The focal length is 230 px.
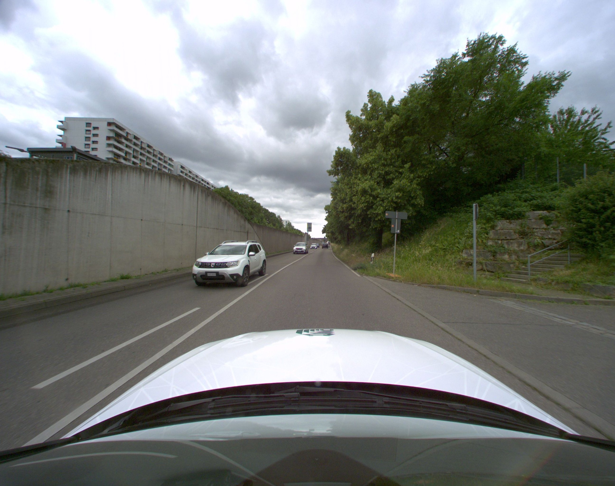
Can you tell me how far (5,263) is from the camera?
17.6ft

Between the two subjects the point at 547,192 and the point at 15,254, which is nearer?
the point at 15,254

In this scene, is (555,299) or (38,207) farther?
(555,299)

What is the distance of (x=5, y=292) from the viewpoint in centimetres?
537

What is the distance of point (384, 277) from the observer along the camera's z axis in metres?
9.99

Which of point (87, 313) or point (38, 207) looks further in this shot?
point (38, 207)

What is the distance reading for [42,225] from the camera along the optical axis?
19.8 ft

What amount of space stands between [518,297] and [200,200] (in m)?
14.7

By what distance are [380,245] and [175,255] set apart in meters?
14.1

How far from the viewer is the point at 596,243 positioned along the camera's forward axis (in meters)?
7.60

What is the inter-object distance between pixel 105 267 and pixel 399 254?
13.5m

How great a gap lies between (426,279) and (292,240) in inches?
1514

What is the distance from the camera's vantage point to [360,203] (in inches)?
588

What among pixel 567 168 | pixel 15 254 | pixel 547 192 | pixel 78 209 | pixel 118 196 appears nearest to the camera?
pixel 15 254

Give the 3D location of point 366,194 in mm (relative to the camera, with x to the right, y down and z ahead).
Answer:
(3510, -2963, 14692)

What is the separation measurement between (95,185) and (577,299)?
1459 cm

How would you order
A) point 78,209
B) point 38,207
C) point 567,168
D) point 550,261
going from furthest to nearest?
point 567,168 > point 550,261 > point 78,209 > point 38,207

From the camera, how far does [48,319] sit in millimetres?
4600

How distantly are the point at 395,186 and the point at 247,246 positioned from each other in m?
9.68

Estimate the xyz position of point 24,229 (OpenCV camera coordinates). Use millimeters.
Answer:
(-7101, -286, 5688)

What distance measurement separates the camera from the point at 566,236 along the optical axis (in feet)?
27.3

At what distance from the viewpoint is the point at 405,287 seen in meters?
7.80

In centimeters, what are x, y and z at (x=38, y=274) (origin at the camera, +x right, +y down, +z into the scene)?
(-712, 84, 598)
